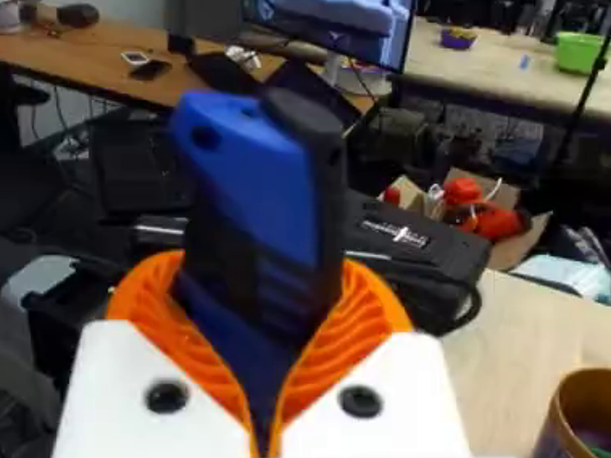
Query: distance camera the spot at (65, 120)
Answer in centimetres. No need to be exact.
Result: 271
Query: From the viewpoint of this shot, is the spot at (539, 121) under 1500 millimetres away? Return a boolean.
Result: false
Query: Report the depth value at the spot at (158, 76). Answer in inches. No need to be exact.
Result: 64
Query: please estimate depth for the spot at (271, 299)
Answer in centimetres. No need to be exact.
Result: 17
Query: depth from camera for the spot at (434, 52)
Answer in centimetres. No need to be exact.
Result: 237
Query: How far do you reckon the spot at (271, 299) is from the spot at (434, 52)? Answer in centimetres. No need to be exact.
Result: 237
